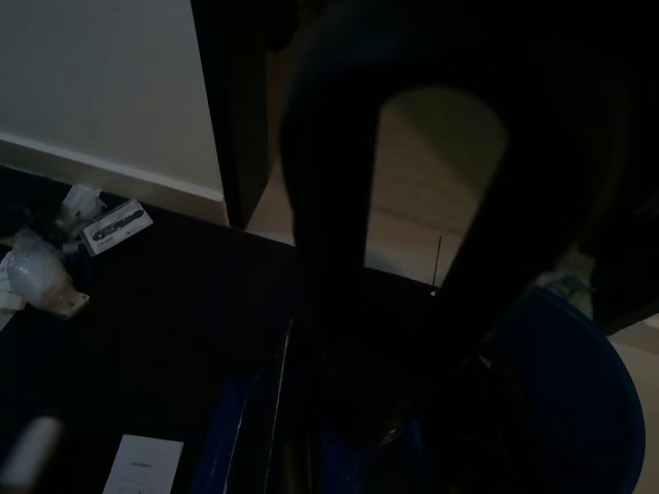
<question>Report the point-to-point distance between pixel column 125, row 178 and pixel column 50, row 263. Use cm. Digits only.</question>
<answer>19.6</answer>
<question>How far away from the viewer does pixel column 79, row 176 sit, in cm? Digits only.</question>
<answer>80.6</answer>
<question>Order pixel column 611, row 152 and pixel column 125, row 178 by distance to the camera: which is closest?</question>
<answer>pixel column 611, row 152</answer>
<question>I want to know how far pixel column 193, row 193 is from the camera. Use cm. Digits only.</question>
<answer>76.0</answer>
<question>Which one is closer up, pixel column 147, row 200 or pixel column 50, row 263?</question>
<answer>pixel column 50, row 263</answer>
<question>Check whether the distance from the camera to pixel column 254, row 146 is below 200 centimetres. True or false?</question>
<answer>True.</answer>
